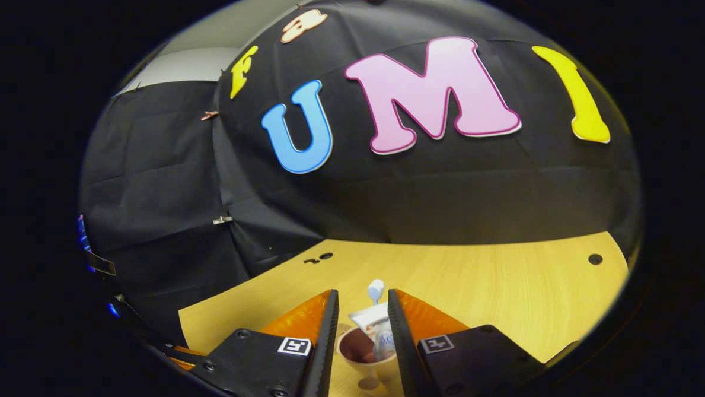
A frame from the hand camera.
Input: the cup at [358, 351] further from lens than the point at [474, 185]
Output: Nope.
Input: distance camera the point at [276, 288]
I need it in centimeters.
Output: Depth: 46.3 cm.
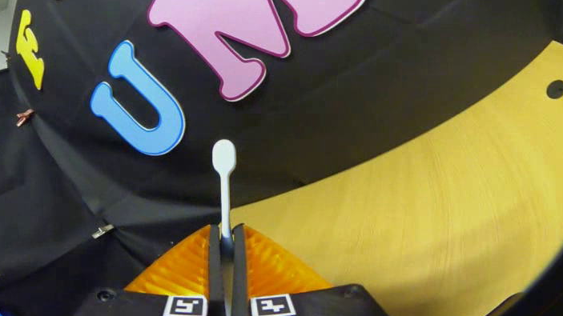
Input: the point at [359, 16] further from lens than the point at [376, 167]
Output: Nope.
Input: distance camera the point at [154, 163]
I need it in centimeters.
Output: Depth: 69.2 cm.
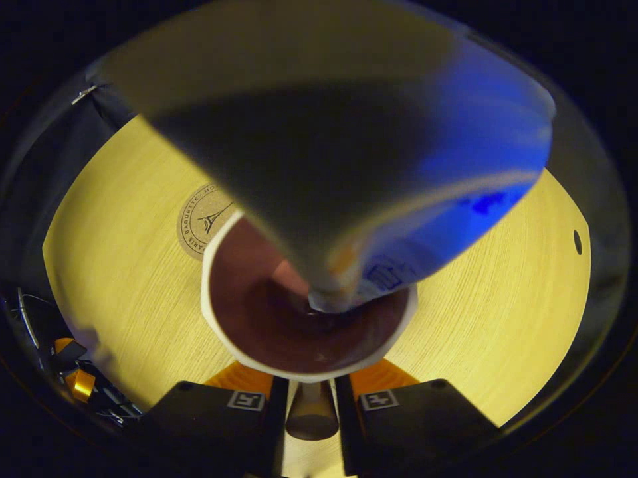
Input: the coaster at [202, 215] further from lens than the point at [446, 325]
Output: Yep.
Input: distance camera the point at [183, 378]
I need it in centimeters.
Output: Depth: 13.2 cm.
